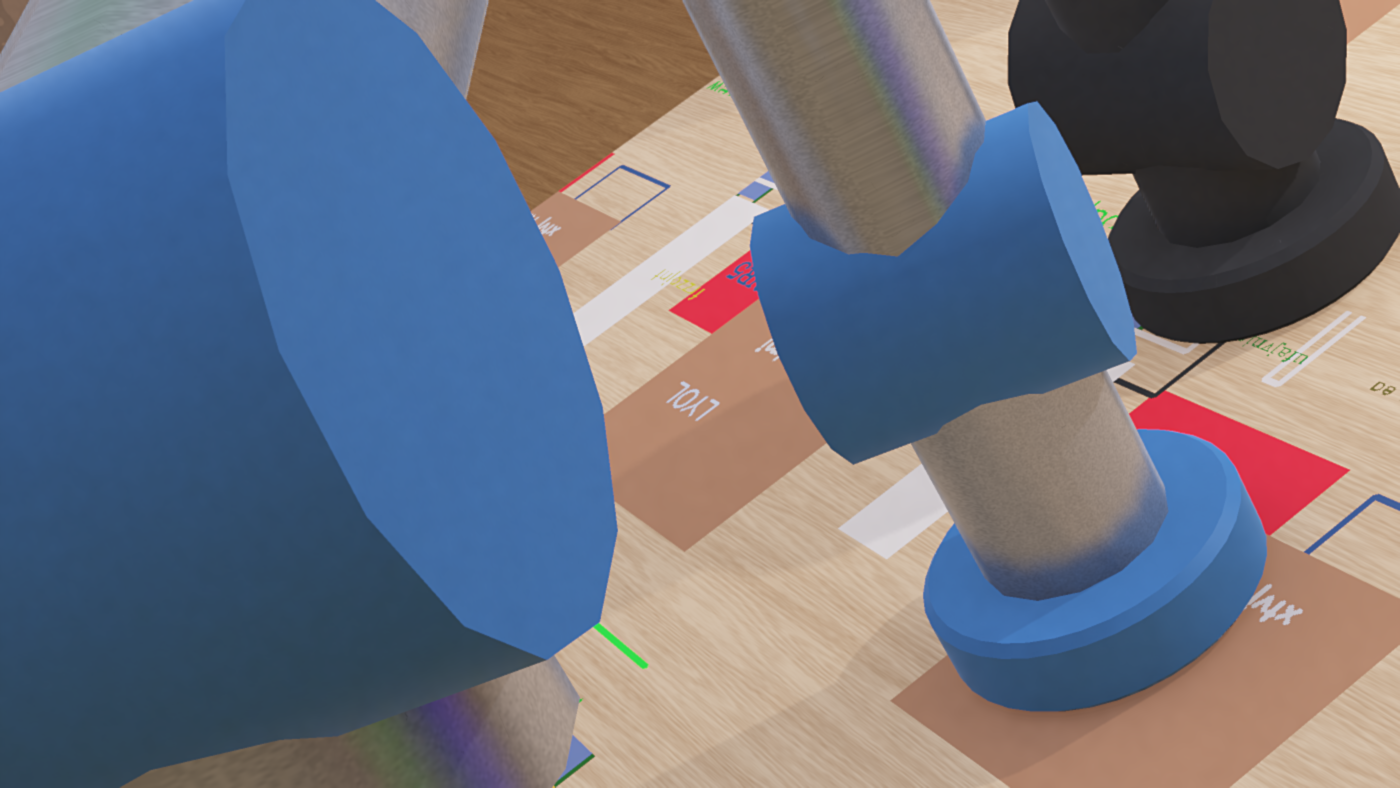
- Please report the distance between the lens and the surface at (611, 196). Report lengths in mm. Reply in plain English.
- Approximately 1556mm.
- What's the camera's distance to the surface at (1147, 667) in mm? Reply in plain English.
- Its depth is about 934mm.
- please estimate depth for the surface at (182, 506)
Report lengths in mm. Reply in plain English.
- Looks like 307mm.
- Can you tell me which is farther away, the surface at (970, 428) or the surface at (155, 105)? Reply in plain English.
- Looks like the surface at (970, 428).
- Figure out whether the surface at (12, 638) or the surface at (175, 3) is nearer the camera. Reply in plain English.
- Going with the surface at (12, 638).
- Based on this photo, what's the distance between the surface at (182, 506) and the surface at (175, 3) in mm? Reply in plain English.
- Looks like 110mm.
